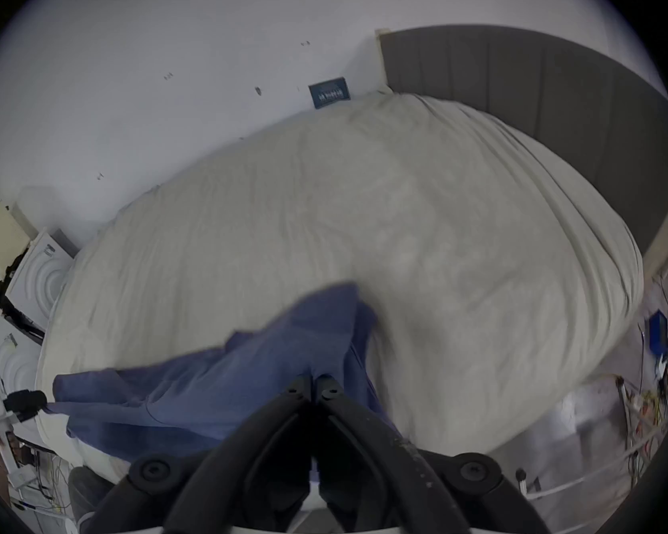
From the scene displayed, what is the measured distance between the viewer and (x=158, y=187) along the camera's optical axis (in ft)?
2.661

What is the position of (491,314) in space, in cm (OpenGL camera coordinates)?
(16.7, -4.8, -20.0)

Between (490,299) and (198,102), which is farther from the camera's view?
(198,102)

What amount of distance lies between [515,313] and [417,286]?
0.118 metres

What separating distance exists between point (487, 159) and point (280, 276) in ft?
1.380

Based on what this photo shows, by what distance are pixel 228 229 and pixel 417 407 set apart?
1.307ft

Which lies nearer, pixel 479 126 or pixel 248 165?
pixel 479 126

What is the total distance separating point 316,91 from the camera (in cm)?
86.2

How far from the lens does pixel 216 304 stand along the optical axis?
11.29 inches

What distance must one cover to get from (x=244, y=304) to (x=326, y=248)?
132 mm

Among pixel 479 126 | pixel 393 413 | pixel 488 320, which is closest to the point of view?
pixel 393 413

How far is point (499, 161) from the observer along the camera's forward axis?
32.2 cm

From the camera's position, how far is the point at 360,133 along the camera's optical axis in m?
0.507

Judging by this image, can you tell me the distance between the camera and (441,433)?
0.498ft

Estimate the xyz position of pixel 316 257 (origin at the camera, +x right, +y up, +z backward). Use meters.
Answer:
(-0.023, 0.013, -0.297)

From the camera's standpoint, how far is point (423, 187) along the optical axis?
0.333 metres

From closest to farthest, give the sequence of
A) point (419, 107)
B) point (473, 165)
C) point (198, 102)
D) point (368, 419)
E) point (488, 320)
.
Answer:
point (368, 419)
point (488, 320)
point (473, 165)
point (419, 107)
point (198, 102)

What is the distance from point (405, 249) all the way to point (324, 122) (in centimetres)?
59.7

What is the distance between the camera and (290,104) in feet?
2.892

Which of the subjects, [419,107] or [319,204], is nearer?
[319,204]

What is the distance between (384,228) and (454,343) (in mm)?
171

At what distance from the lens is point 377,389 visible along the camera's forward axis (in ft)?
0.621

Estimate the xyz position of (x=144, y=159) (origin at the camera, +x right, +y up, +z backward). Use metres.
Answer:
(-0.941, 0.564, -0.797)
